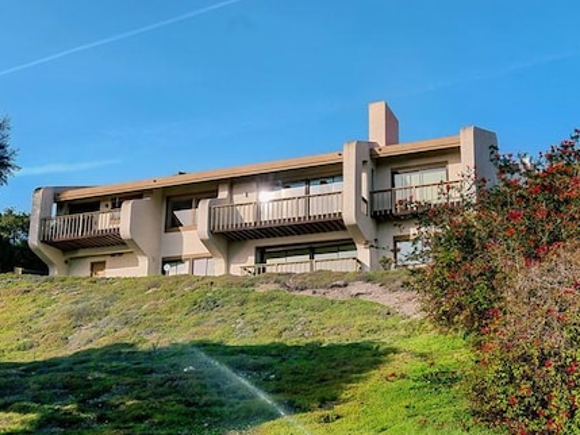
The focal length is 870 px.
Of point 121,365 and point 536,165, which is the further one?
point 121,365

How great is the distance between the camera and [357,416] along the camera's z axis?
37.7 feet

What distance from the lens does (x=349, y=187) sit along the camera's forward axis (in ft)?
89.0

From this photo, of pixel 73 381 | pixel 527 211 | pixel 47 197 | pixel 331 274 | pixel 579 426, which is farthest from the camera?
pixel 47 197

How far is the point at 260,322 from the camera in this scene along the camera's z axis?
1887 centimetres

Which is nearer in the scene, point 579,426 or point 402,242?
point 579,426

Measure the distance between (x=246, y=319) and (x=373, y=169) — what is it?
35.6 ft

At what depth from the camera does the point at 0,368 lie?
1693 cm

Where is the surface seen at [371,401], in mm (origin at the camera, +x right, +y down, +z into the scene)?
(1118, 2547, 12088)

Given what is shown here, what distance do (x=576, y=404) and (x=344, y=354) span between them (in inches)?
257

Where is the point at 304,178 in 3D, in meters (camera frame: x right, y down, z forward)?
(0.50, -1.31, 29.62)

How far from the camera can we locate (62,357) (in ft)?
58.4

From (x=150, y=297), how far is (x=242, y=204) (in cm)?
713

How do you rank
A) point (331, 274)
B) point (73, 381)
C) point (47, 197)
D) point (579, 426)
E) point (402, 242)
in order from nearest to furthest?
point (579, 426)
point (73, 381)
point (331, 274)
point (402, 242)
point (47, 197)

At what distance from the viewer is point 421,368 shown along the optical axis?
13.3 meters

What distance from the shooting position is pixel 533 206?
1204cm

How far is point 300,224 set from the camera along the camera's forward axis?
28.0 meters

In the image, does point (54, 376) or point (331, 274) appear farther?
point (331, 274)

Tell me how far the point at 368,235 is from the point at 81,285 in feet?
29.3

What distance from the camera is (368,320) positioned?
18.0 meters

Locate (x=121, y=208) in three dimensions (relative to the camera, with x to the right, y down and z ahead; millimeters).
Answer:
(-6016, -312, 30799)

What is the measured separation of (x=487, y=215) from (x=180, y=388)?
5.47 metres

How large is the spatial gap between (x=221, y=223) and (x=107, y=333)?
9.96 m
